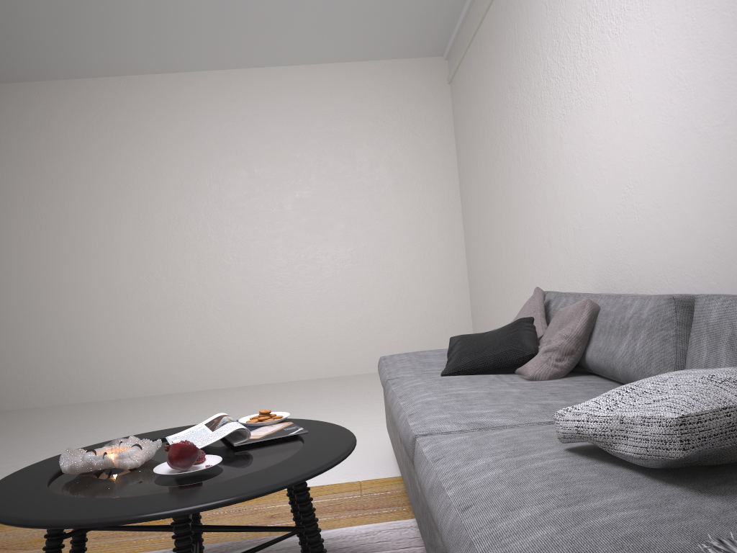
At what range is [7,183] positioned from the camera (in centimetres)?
629

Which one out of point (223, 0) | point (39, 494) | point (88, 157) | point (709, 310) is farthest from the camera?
point (88, 157)

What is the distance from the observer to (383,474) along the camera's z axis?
2.96 meters

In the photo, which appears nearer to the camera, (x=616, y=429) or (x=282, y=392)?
(x=616, y=429)

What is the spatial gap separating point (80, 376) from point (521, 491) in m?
6.14

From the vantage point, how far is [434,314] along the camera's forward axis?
6.60 metres

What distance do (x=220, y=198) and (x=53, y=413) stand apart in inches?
99.1

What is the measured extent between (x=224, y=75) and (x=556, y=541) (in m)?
6.36

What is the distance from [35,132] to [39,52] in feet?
3.12

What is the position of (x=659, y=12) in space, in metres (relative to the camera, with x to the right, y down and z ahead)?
(1.03, -1.02, 2.47)

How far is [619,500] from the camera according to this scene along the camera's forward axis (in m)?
1.06

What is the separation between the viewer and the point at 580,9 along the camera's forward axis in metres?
3.21

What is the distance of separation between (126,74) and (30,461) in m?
4.02

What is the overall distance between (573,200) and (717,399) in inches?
99.0

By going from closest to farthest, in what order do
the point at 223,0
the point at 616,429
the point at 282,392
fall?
the point at 616,429
the point at 223,0
the point at 282,392

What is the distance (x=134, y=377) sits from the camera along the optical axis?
250 inches

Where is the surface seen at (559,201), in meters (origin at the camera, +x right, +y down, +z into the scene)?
(0.97, -0.44, 3.75)

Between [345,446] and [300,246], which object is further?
[300,246]

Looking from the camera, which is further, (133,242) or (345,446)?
(133,242)

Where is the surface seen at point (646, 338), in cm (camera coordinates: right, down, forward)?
(80, 19, 201)

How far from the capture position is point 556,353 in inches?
96.1

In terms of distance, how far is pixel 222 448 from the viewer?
6.01 ft

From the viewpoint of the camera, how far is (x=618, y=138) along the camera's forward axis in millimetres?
2914
